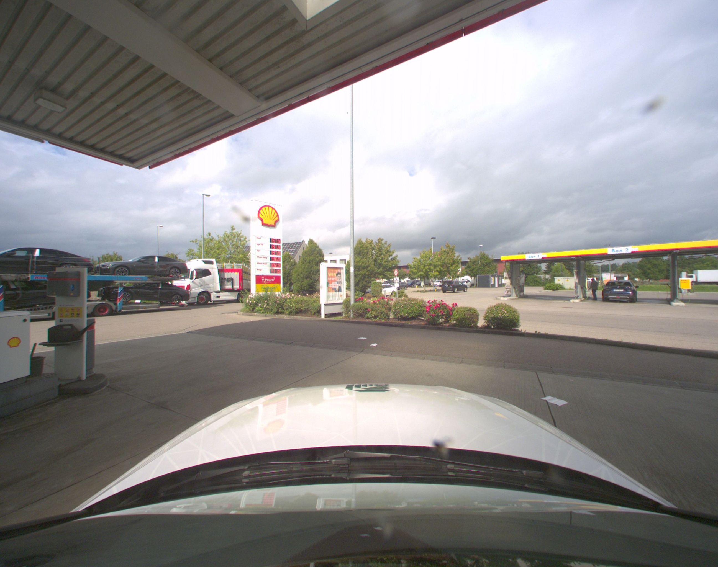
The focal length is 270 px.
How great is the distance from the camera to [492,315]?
27.3ft

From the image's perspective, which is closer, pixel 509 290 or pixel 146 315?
pixel 146 315

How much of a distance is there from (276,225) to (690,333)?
19.7 meters

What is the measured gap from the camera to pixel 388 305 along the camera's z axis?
35.9 feet

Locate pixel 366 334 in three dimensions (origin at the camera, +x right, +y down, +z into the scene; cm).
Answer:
(8, 163, 843)

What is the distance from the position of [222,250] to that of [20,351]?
209ft

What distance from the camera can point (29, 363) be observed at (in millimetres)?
3444

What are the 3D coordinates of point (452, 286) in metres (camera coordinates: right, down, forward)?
(11.53, 0.59, 34.97)

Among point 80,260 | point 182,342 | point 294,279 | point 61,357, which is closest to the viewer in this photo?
point 61,357

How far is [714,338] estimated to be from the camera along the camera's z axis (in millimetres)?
7919

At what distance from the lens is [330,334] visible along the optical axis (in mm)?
8587

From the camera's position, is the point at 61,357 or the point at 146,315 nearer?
the point at 61,357

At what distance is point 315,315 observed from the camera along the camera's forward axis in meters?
13.7

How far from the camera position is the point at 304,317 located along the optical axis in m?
12.7

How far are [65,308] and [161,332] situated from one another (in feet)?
20.5

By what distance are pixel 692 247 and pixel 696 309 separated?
3919 mm

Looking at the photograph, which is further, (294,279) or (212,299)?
(294,279)

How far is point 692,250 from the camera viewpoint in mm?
18002

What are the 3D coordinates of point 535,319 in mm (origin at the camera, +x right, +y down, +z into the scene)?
(7649, 1662, 11978)

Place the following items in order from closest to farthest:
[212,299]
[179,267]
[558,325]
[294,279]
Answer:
[558,325] → [179,267] → [212,299] → [294,279]

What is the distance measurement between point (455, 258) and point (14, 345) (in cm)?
4343

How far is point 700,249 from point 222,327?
28986mm

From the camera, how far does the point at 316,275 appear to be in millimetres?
32481
